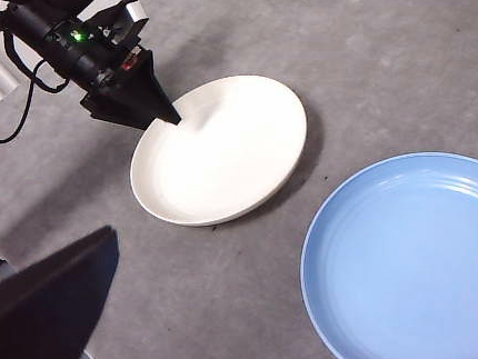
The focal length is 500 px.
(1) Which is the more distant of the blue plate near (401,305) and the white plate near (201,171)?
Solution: The white plate is the more distant one.
